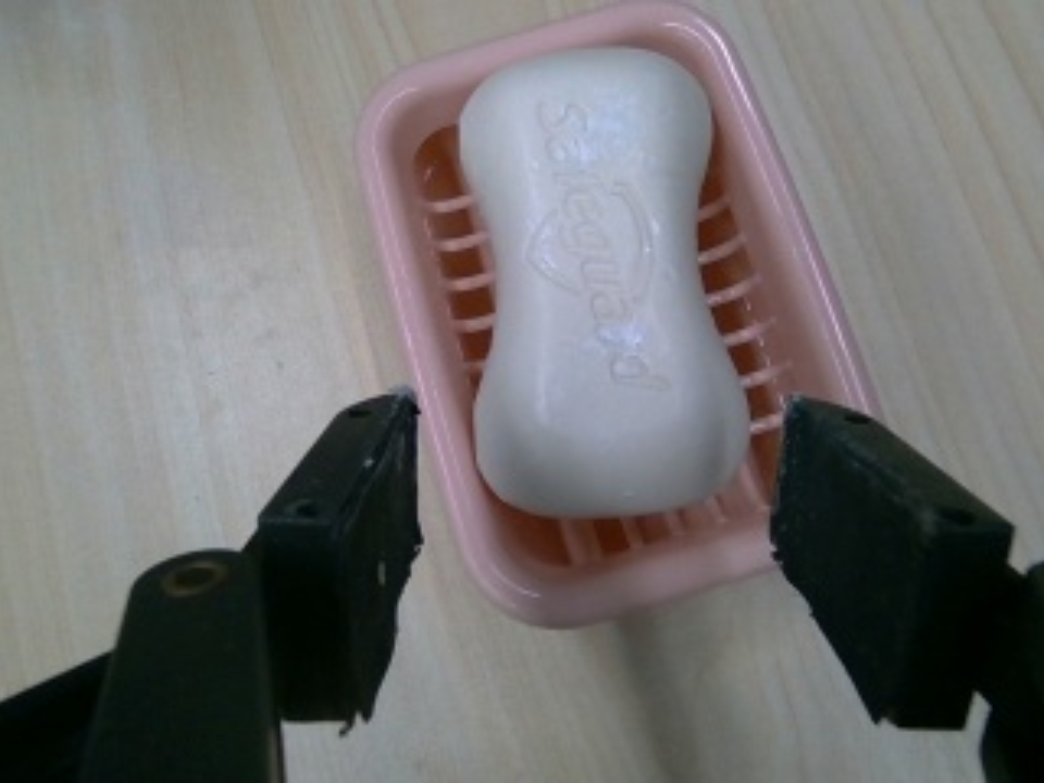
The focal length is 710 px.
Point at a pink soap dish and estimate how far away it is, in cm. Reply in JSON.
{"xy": [566, 572], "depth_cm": 13.4}
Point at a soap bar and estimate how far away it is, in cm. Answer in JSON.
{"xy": [611, 412], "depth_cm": 12.2}
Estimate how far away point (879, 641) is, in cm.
7.5
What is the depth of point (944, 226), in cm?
17.5
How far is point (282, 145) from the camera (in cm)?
18.9
